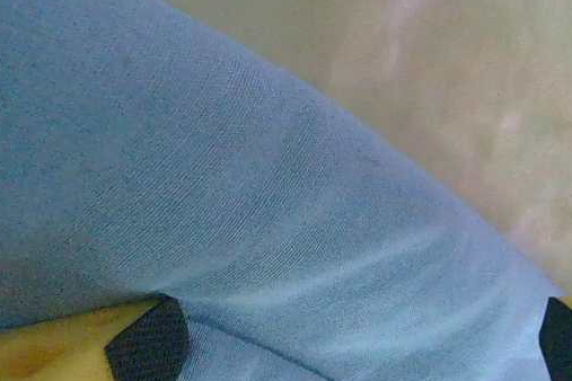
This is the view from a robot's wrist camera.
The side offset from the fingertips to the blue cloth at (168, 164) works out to 3.3 centimeters left.
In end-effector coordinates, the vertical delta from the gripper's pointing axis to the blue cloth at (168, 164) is 3.3 centimeters up.
